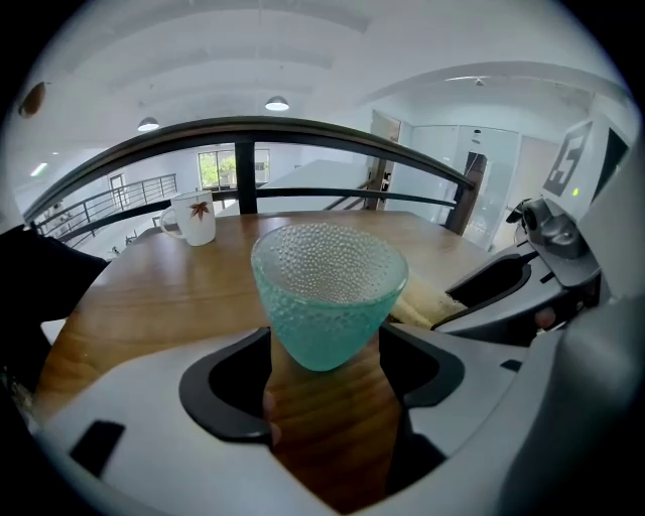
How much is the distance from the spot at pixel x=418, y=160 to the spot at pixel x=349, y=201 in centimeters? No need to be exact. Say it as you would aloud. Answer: one hundred sixty-five centimetres
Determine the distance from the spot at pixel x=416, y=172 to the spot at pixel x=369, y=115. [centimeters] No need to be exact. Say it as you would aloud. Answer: one hundred eighty-two centimetres
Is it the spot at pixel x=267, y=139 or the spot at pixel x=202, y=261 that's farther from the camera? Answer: the spot at pixel x=267, y=139
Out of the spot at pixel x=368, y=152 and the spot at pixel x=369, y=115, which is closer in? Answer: the spot at pixel x=368, y=152
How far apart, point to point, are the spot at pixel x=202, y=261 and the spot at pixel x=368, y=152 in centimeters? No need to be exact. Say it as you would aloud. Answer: sixty-four centimetres
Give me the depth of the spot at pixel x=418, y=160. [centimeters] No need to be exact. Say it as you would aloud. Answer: sixty-two centimetres
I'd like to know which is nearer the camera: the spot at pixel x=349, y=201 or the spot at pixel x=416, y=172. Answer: the spot at pixel x=349, y=201
